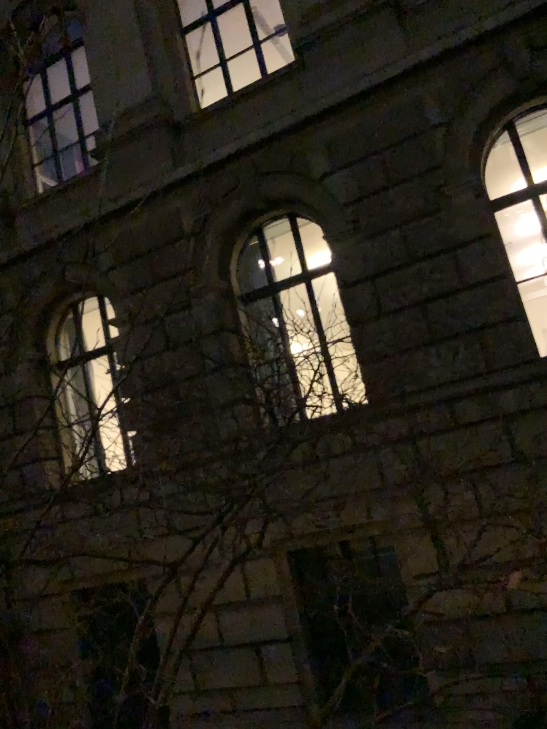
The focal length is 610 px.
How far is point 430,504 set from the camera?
5.22 ft

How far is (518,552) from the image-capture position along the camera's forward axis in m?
1.21

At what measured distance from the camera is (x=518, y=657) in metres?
1.92

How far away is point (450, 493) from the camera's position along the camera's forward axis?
62.4 inches

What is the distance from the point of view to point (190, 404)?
4.09ft

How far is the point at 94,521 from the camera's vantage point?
1237 mm

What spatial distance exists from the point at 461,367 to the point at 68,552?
1.03 metres

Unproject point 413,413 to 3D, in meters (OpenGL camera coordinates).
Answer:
(0.27, -0.11, -1.15)

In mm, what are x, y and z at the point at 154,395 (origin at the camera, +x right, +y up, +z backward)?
(-234, -78, -1208)

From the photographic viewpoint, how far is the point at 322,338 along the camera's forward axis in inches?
44.3

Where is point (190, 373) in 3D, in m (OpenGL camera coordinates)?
(-0.17, -0.03, -1.25)

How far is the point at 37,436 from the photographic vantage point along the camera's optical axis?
1110 mm

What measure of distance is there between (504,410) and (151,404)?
0.81 meters

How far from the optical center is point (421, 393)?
1313mm
